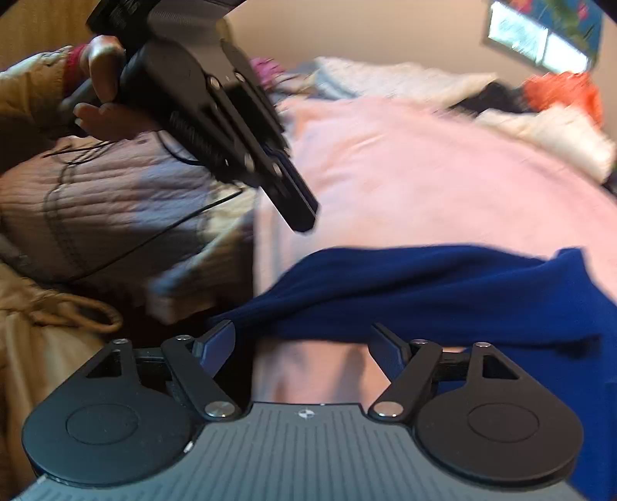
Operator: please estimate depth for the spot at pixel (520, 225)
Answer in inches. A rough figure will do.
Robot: 12 in
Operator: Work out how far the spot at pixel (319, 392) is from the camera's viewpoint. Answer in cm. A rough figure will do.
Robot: 17 cm
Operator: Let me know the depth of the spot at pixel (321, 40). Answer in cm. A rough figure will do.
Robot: 151 cm
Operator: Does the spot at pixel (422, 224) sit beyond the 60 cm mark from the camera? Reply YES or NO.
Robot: NO
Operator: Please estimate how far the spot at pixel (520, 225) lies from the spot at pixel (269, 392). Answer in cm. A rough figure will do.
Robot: 37 cm
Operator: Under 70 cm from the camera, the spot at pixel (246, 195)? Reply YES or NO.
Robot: YES
